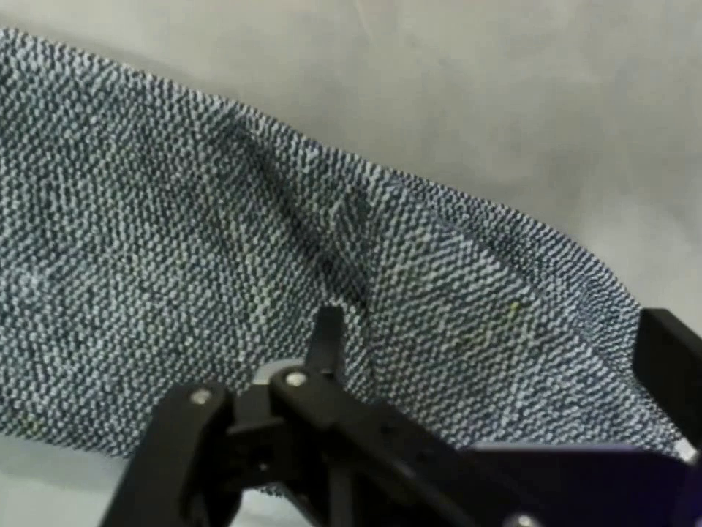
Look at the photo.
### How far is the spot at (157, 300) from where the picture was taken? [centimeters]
20.6 cm

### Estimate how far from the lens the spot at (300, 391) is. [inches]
4.4 in

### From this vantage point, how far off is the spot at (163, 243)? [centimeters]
20.8 cm

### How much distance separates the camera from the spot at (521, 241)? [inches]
8.8 in

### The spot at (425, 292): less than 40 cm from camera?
yep

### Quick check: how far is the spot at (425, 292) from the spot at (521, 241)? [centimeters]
5.4 cm

